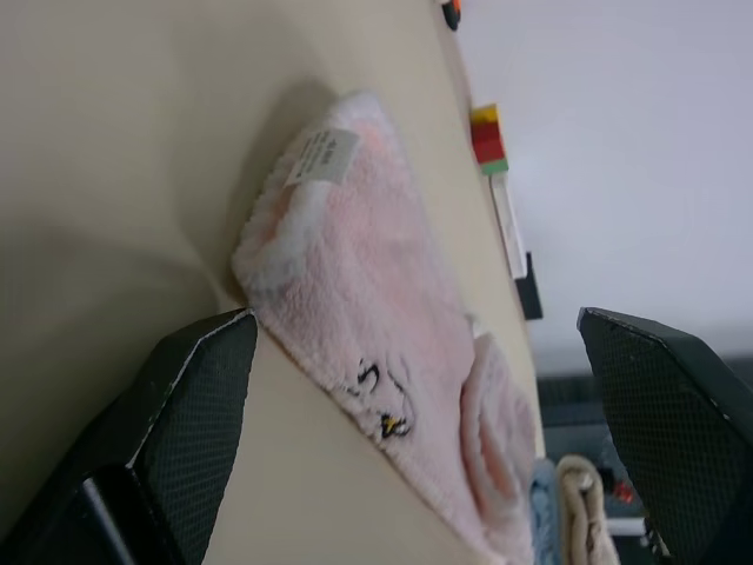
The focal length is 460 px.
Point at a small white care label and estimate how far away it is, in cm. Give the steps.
Position in the image: (327, 153)
Edge pixels: (302, 150), (346, 171)
Span in the image = sqrt((346 - 302)^2 + (171 - 150)^2) = 49 px
Physical span: about 1.3 cm
Distance = focal length * physical span / span in the image = 460 * 1.3 / 49 = 12.2 cm
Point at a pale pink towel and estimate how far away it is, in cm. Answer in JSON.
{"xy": [359, 318], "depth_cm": 13.2}
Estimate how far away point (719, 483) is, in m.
0.060
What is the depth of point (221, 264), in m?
0.102
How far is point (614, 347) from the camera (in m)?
0.086
